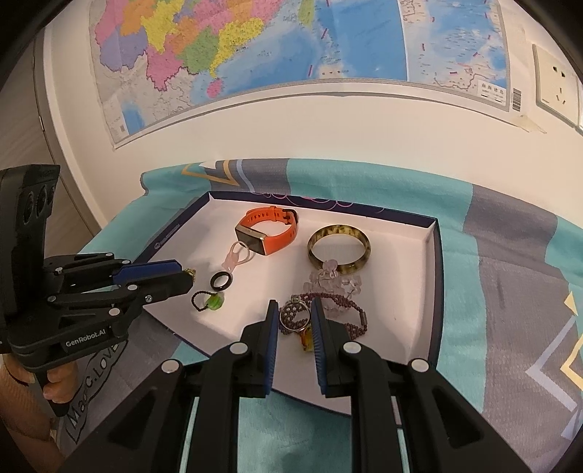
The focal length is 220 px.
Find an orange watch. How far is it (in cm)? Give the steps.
Pixel: (258, 242)
Edges: (237, 235), (297, 226)
Size in the image = sqrt((297 - 237)^2 + (235 - 226)^2) = 61 px
Actual size ≈ 6.5 cm
Depth = focal length * actual size / size in the image = 220 * 6.5 / 61 = 23.4 cm
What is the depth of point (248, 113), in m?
0.284
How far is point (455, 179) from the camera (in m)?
0.216
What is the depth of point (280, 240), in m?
0.224
